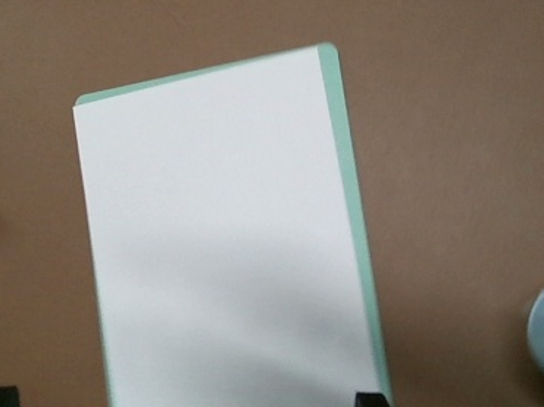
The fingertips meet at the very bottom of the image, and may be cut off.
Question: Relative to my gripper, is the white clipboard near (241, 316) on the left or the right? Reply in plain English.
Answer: The white clipboard near (241, 316) lies to the gripper's right.

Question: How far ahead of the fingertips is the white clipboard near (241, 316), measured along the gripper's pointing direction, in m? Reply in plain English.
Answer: Looking down the gripper's axis, the fingertips are behind the white clipboard near (241, 316) by 0.273 m.

